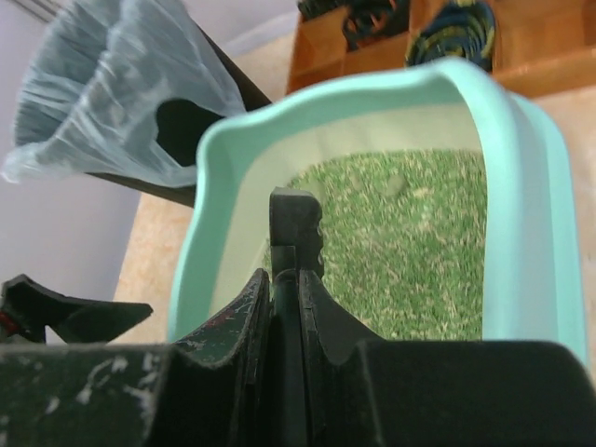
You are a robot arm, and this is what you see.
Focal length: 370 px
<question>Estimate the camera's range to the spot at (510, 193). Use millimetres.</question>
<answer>About 199 millimetres</answer>
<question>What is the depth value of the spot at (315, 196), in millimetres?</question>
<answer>About 436 millimetres</answer>
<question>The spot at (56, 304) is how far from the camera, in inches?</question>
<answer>About 13 inches</answer>
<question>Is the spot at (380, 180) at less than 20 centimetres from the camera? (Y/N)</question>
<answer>N</answer>
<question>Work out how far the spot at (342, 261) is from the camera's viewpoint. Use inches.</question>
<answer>About 16 inches</answer>
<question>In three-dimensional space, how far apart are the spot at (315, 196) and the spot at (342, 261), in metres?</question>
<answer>About 0.08 metres</answer>
